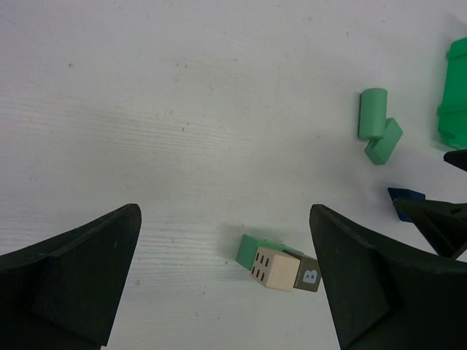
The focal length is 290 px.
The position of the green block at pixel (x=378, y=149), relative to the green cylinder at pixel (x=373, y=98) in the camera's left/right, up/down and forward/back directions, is 1.2 cm right, 6.1 cm down and 1.3 cm forward.
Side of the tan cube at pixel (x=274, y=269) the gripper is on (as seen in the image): left
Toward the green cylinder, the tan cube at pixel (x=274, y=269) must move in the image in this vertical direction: up.
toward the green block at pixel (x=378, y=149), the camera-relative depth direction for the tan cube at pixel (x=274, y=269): farther
